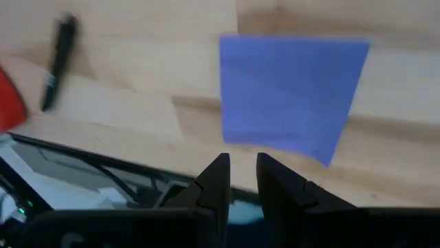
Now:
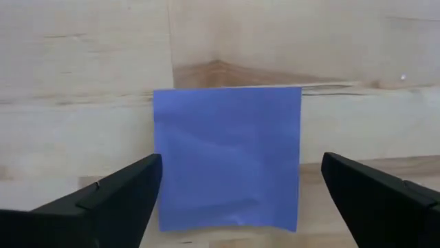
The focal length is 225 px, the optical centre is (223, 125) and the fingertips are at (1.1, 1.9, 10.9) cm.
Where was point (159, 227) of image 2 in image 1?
[223, 139]
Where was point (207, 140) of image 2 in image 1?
[262, 81]
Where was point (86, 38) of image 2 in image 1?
out of view
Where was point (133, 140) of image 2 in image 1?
[206, 73]
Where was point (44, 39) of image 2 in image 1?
out of view
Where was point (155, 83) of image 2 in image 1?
[220, 28]
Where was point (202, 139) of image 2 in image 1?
[258, 80]
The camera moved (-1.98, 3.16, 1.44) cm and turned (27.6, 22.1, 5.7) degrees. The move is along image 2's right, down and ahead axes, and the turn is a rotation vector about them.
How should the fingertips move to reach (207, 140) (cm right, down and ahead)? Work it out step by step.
Match in image 1: (262, 81)
Lens distortion: small
Corrected for the turn = (262, 81) rotated by (-27.6, -22.1, -5.7) degrees = (173, 194)
Disparity in y = 194 - 140 = 54 px
Pixels from centre = 194 - 125 = 69 px
Depth = (focal length × move down - pixels from centre × move ahead) / disparity = (225 × 3.16 - 69 × 1.44) / 54 = (711 - 99.36) / 54 = 611.64 / 54 = 11.3 cm
Right of the camera = (x - centre x) × depth / focal length = (207 - 223) × 11.3 / 225 = -0.8 cm
Down from the camera = (y - centre y) × depth / focal length = (140 - 125) × 11.3 / 225 = 0.8 cm
From the fingertips = (right, down, depth) - fingertips = (-0.8, 0.8, 11.3) - (1.1, 1.9, 10.9) = (-1.9, -1.1, 0.4) cm
Would closing now pinch that exact spot? maybe
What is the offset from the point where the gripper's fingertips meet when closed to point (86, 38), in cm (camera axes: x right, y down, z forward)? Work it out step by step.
Match in image 1: out of view, so can't triangulate
Estimated depth ≈ 10.8 cm
Right of the camera = (x - centre x) × depth / focal length = (86 - 223) × 10.8 / 225 = -6.6 cm
Down from the camera = (y - centre y) × depth / focal length = (38 - 125) × 10.8 / 225 = -4.2 cm
From the fingertips = (right, down, depth) - fingertips = (-6.6, -4.2, 10.8) - (1.1, 1.9, 10.9) = (-7.7, -6.1, -0.1) cm
Would closing now pinch that exact spot? no
